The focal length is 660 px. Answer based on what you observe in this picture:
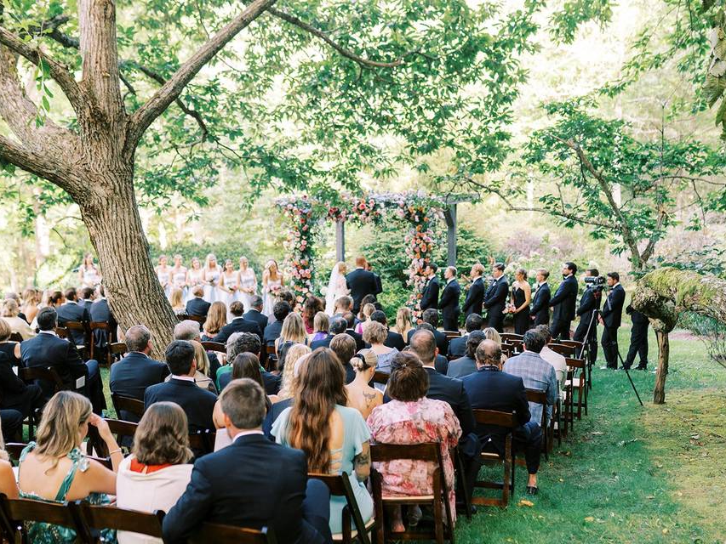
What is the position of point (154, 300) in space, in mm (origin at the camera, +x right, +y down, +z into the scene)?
(-2090, 286, 6617)

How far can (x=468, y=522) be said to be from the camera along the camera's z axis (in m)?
5.27

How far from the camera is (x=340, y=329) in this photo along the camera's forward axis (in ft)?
24.3

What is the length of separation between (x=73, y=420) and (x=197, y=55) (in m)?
4.44

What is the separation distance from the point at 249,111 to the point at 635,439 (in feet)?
26.4

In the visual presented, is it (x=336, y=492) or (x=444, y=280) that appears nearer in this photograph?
(x=336, y=492)

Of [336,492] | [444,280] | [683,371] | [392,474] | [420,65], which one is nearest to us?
[336,492]

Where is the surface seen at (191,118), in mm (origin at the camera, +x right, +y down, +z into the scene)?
(-3493, -3121, 13429)

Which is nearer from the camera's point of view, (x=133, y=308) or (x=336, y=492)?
(x=336, y=492)

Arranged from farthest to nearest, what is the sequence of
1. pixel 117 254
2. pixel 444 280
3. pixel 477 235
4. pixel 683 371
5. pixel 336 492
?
pixel 477 235
pixel 444 280
pixel 683 371
pixel 117 254
pixel 336 492

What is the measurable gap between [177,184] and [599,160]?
6736mm

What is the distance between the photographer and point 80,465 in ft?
11.6

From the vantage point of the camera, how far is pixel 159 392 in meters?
4.70

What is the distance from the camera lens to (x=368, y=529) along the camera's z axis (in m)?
4.15

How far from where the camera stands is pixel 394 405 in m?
4.69

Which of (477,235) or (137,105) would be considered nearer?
(137,105)

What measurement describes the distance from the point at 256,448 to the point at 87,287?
10354 millimetres

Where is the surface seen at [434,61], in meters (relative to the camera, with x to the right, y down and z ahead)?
(1.03, -3.03, 9.59)

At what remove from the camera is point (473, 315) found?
27.9ft

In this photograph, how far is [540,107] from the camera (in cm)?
1076

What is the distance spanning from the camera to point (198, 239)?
104 feet

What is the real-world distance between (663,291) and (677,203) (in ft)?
88.3

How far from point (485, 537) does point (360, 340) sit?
3.82m
